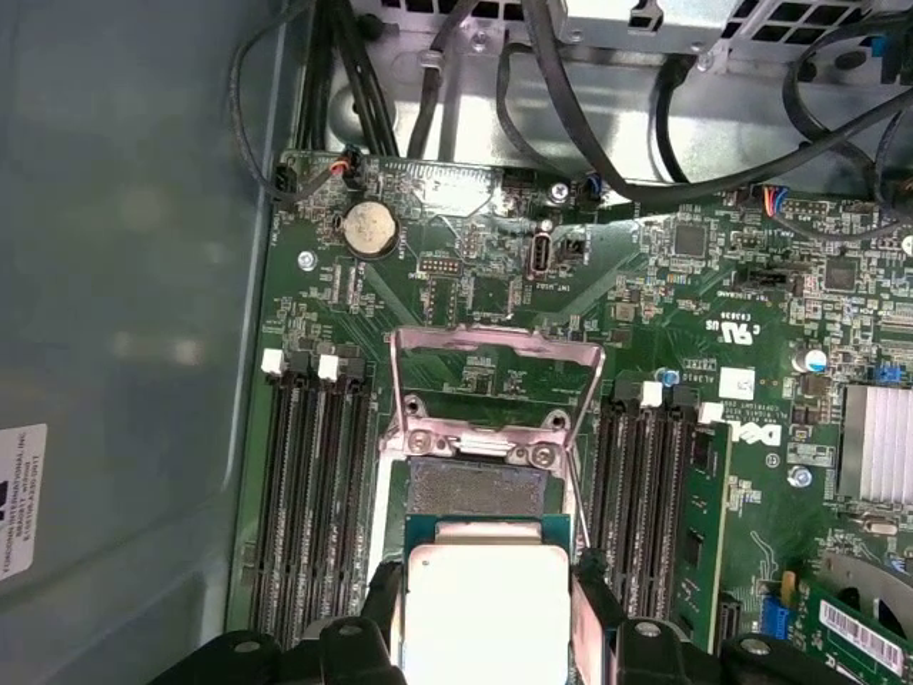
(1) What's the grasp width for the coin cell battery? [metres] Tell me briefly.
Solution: Close to 0.020 m.
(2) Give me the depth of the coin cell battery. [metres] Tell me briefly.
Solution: Roughly 0.217 m.
